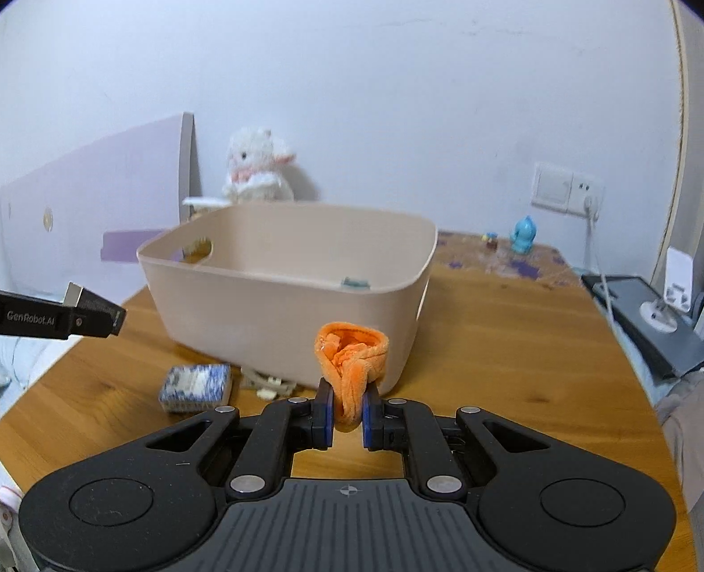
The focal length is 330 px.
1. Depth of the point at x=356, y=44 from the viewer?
It's roughly 0.549 meters from the lens.
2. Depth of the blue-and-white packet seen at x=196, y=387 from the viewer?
It's roughly 0.262 meters from the lens.
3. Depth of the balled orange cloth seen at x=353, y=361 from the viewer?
It's roughly 0.126 meters from the lens.
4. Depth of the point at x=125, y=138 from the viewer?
It's roughly 0.693 meters from the lens.
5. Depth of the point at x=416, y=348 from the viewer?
It's roughly 0.349 meters from the lens.
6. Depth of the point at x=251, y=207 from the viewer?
It's roughly 0.442 meters from the lens.
